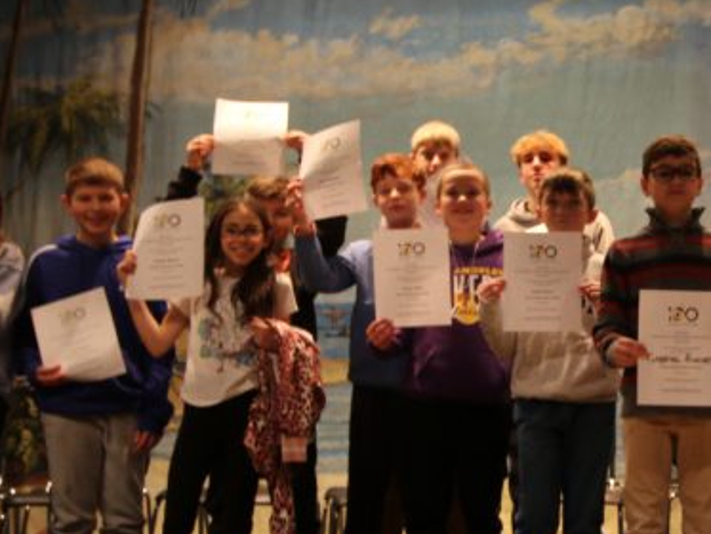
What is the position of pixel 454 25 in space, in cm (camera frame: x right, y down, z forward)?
(56, -136, 758)

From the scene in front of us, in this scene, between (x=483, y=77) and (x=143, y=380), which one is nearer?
(x=143, y=380)

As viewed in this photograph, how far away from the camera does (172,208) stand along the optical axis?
11.4ft

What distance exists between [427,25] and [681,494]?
492 cm

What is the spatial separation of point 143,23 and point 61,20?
0.48m

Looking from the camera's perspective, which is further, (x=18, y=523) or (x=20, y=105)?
(x=20, y=105)

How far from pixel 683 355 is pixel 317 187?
45.4 inches

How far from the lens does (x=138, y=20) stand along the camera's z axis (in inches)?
313

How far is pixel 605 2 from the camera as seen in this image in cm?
740

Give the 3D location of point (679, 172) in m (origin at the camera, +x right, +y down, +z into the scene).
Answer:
(0.77, -0.23, 3.14)

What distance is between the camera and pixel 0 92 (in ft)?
26.5

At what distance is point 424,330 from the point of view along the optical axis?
3.56m

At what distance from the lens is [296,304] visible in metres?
3.91

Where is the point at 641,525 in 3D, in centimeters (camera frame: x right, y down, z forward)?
(66, 60, 306)

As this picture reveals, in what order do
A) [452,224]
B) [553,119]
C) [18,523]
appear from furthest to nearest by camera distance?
[553,119], [18,523], [452,224]

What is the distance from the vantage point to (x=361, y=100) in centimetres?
763

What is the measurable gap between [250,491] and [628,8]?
4.76m

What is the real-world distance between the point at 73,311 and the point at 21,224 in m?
4.68

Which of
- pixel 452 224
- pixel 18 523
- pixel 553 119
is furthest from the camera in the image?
pixel 553 119

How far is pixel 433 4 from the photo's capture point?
7.61 m

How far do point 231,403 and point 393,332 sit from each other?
0.44m

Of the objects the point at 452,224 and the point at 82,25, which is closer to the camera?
the point at 452,224

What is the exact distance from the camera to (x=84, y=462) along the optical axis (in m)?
3.82
